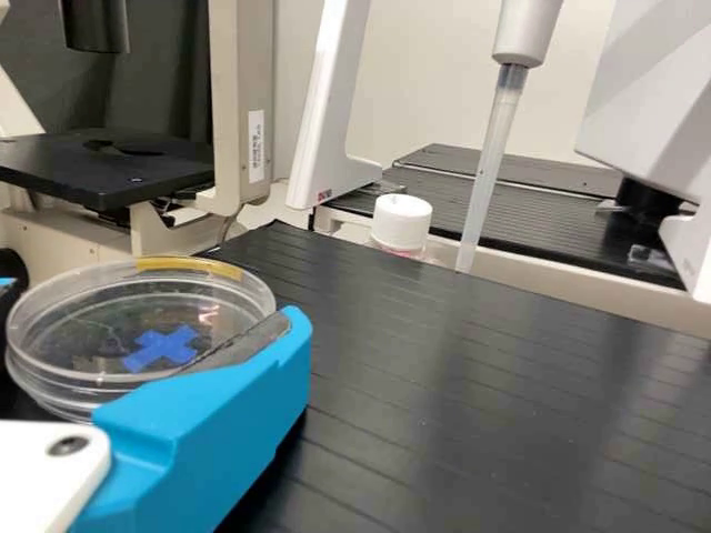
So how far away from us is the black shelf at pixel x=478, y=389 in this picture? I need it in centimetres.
19.8cm
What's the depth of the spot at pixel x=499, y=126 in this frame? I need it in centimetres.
33.1cm
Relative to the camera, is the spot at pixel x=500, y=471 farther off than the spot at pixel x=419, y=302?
No
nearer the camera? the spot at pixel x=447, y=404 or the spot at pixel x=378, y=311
The spot at pixel x=447, y=404
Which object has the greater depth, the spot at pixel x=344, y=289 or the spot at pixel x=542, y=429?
The spot at pixel x=344, y=289
